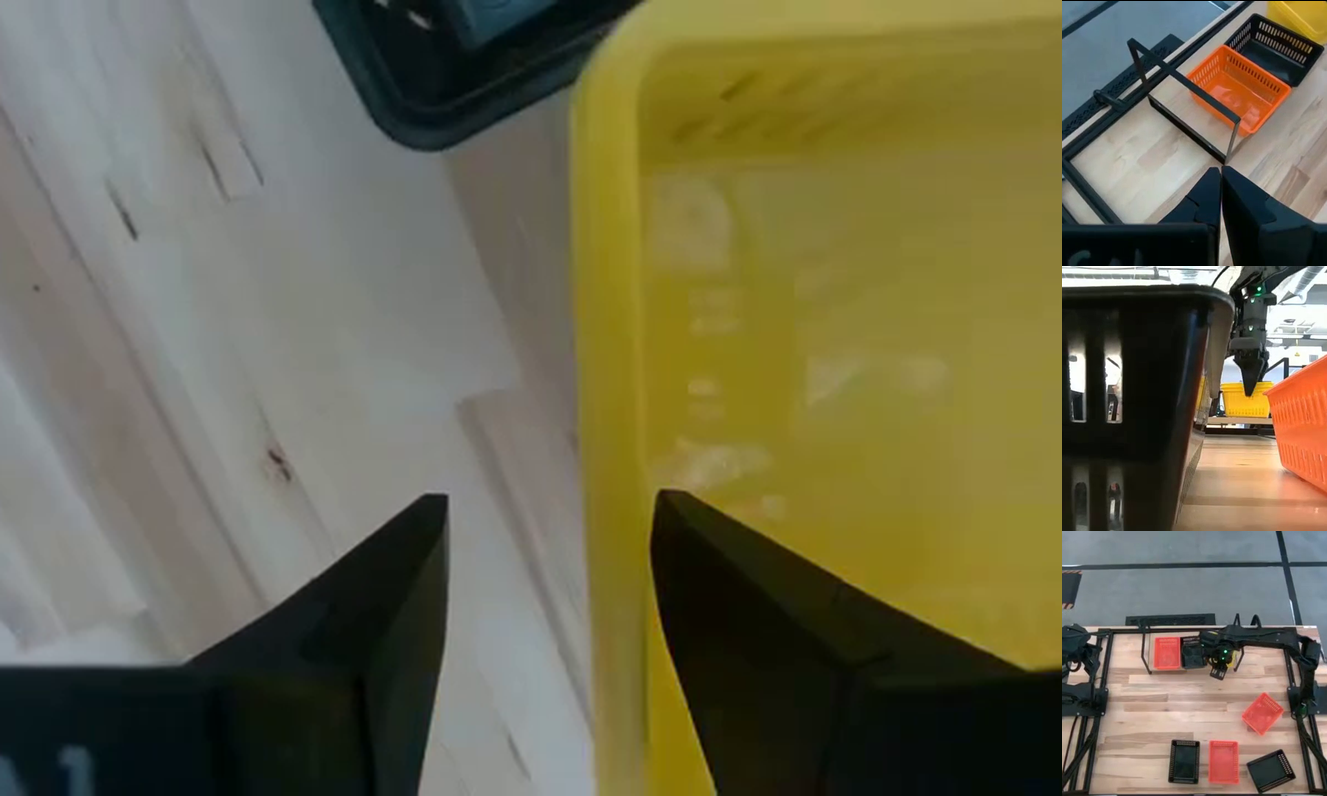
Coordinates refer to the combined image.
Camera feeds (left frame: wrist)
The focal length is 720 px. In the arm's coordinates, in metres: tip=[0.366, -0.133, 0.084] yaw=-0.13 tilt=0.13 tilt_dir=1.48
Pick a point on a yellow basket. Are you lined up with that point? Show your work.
Yellow basket: pixel (874, 332)
Spot straight below the gripper: (527, 395)
Gap right in the picture ≈ 0.072 m
Gap up in the picture ≈ 0.021 m
Picture right, in the arm's axes = (cos(yaw), sin(yaw)) = (cos(-0.13), sin(-0.13)) = (0.992, -0.130)
Picture up, in the arm's axes = (-sin(yaw), cos(yaw)) = (0.130, 0.992)
Move = gap right × picture right + gap up × picture up = 0.072 × (0.992, -0.130) + 0.021 × (0.130, 0.992) = (0.074, 0.011) m
Goal = tip + move = (0.366, -0.133) + (0.074, 0.011) = (0.440, -0.122) m
Length of the move = √(0.074² + 0.011²) = 0.075 m
Lined up (within 0.02 m)? 0.075 ≥ 0.02, so no
